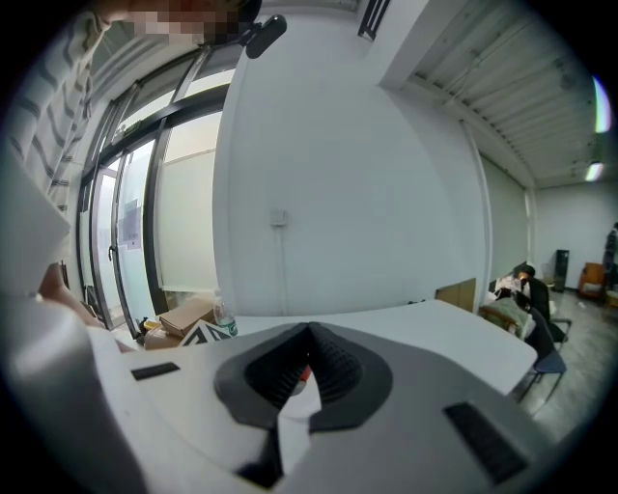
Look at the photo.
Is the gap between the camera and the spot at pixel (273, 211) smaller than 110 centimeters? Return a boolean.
True

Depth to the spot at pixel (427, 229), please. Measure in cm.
82.8 centimeters

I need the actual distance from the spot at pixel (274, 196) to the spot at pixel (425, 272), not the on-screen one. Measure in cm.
107.6 centimeters

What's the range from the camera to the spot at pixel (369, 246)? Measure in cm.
79.2 centimeters

